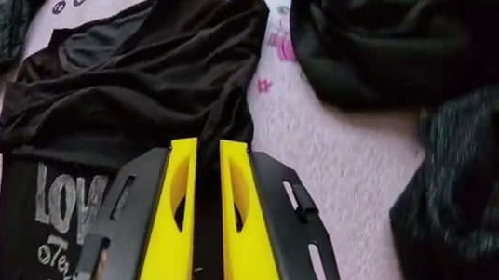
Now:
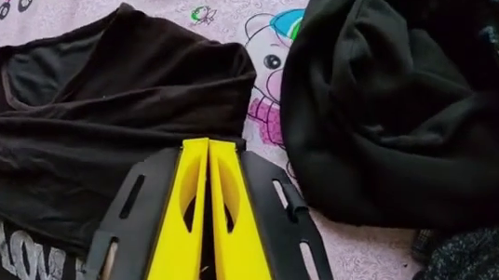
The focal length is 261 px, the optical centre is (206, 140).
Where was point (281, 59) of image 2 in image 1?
[288, 6]
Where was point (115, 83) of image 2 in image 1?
[164, 37]
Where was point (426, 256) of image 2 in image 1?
[428, 136]
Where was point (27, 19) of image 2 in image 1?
[83, 9]
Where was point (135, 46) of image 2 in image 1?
[179, 13]
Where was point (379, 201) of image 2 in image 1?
[374, 80]
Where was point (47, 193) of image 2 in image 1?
[96, 129]
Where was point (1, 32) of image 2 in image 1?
[57, 22]
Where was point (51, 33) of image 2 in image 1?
[108, 14]
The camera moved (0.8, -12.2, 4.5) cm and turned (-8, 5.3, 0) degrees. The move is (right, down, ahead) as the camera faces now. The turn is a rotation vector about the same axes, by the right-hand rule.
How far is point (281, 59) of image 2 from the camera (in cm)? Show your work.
In image 1: (288, 6)
Lens distortion: too large to triangulate
Depth ≈ 21.1 cm
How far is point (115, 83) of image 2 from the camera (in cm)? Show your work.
In image 1: (164, 37)
Lens distortion: too large to triangulate
Depth ≈ 25.4 cm
